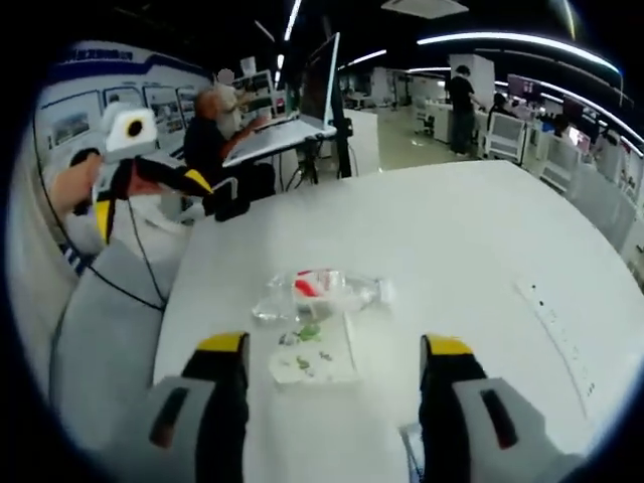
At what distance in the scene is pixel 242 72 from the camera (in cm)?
306.9

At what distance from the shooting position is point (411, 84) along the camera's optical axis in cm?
397.4

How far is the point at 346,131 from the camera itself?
55.9 cm

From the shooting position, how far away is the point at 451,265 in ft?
0.938

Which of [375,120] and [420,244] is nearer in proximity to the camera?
[420,244]

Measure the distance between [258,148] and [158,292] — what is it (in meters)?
0.380

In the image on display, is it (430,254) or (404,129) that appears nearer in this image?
(430,254)

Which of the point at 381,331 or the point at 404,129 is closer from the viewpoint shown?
the point at 381,331

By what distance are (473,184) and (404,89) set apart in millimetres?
5544

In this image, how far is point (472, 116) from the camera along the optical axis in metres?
2.190

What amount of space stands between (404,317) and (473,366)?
181 millimetres

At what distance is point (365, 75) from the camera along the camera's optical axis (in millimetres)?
4218

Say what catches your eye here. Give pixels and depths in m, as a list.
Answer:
- cup (315, 351): 0.163 m

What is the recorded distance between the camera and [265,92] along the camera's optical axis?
3570 mm

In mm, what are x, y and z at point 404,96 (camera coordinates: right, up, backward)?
(1882, 3876, -4295)

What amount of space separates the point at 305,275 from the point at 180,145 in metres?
3.116

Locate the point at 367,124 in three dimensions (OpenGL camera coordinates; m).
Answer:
(0.318, 1.068, -1.647)

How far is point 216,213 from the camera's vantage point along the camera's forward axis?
1.594 feet
